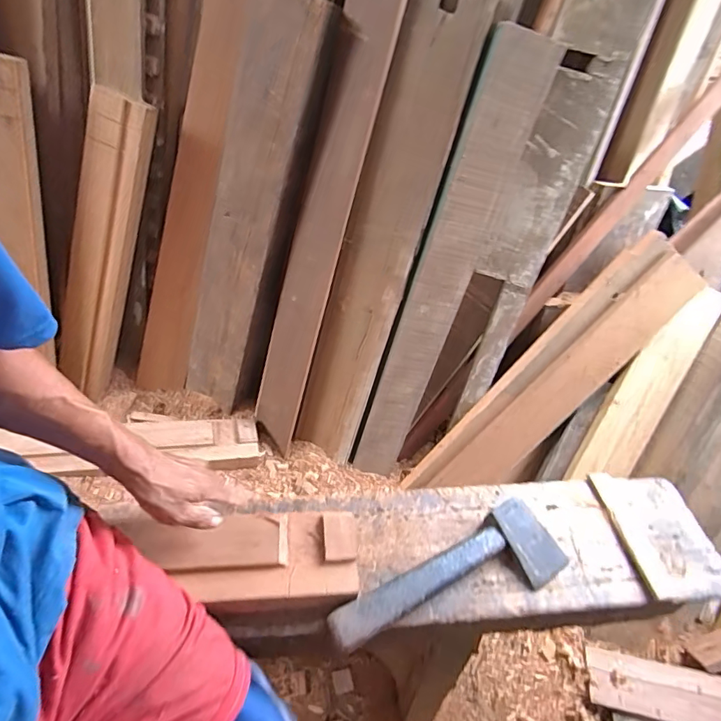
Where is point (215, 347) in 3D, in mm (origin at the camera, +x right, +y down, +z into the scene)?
(-323, -29, 1073)

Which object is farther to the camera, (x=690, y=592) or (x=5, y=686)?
(x=690, y=592)

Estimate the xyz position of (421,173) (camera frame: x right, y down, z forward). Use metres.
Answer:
(0.106, -0.323, 0.834)

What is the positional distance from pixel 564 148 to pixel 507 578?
726 mm

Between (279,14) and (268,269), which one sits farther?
(268,269)

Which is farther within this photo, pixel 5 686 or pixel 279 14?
pixel 279 14

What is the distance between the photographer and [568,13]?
786 mm

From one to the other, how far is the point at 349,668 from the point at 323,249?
88.4 cm

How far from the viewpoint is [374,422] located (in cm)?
110.0

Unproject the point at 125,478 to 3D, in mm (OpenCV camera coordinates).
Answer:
(-242, 121, 495)

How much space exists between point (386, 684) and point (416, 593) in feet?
1.923

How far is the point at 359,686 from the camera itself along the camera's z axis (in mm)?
1015

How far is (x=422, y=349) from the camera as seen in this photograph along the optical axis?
3.366 ft

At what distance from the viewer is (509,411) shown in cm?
113.6

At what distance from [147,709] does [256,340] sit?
29.25 inches

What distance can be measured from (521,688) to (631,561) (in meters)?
0.517

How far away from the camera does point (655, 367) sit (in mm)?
1072

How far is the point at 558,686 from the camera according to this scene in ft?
3.319

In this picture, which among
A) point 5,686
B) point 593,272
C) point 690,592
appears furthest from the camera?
point 593,272

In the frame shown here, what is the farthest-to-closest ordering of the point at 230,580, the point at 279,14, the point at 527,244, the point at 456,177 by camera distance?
the point at 527,244 → the point at 456,177 → the point at 279,14 → the point at 230,580

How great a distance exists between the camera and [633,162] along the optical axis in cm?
105.7

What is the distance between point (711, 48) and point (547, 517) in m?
1.046

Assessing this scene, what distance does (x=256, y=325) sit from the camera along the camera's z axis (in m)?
1.080
